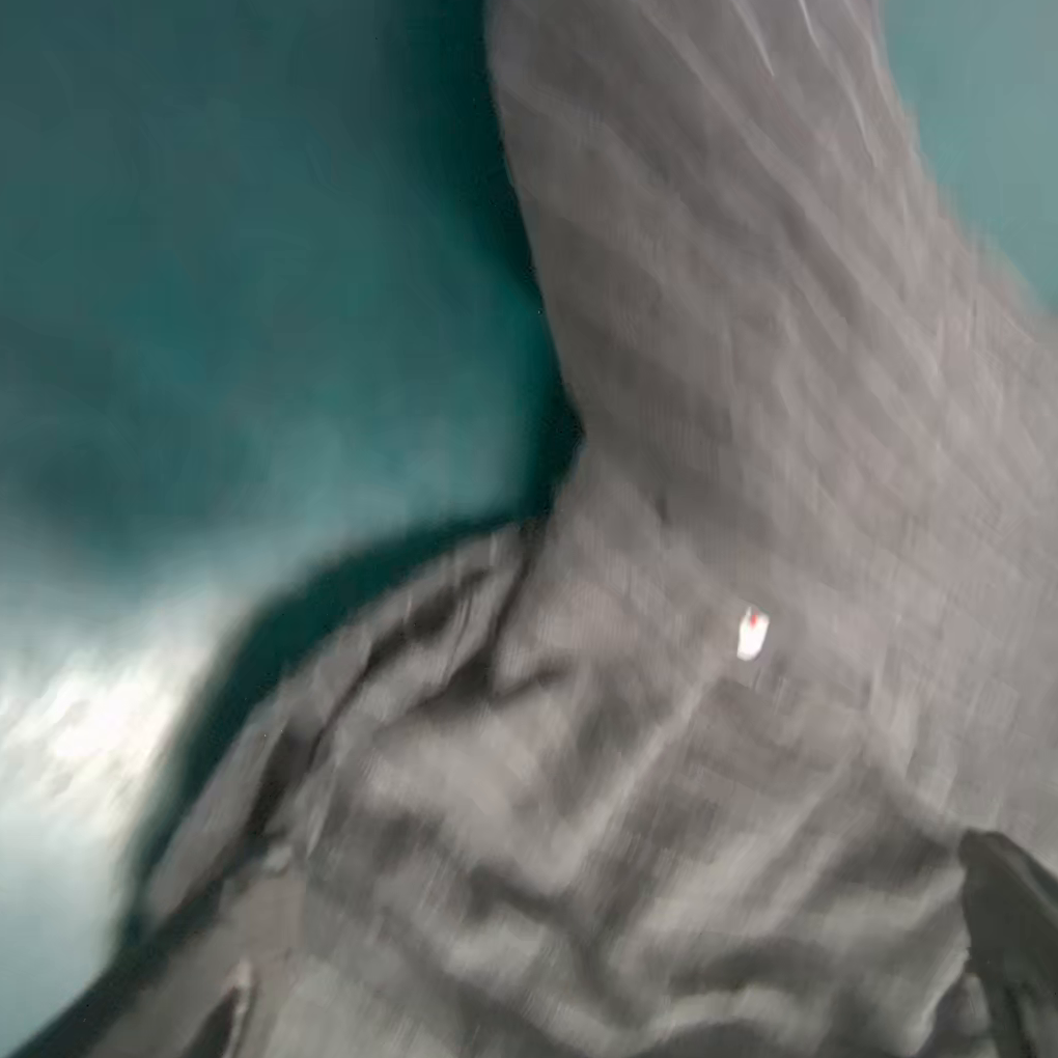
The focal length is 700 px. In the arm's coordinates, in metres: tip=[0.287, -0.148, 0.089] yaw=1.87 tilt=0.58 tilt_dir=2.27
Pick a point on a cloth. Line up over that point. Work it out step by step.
Cloth: pixel (719, 640)
Going straight down, the gripper lands at: (450, 657)
Error right in the image ≈ 0.065 m
Error up in the image ≈ -0.006 m, after correcting for the viewing angle (in raw pixels, the point is above the landing spot)
Image right, in the arm's axes = (cos(yaw), sin(yaw)) = (cos(1.87), sin(1.87)) = (-0.295, 0.956)
Image up, in the arm's axes = (-sin(yaw), cos(yaw)) = (-0.956, -0.295)
Move = error right · image right + error up · image up = 0.065 · (-0.295, 0.956) + (-0.006) · (-0.956, -0.295) = (-0.013, 0.064) m
New position = tip + move = (0.287, -0.148) + (-0.013, 0.064) = (0.274, -0.084) m
Distance to move = √((-0.013)² + 0.064²) = 0.065 m
Already lined up (within 0.02 m)? 0.065 ≥ 0.02, so no
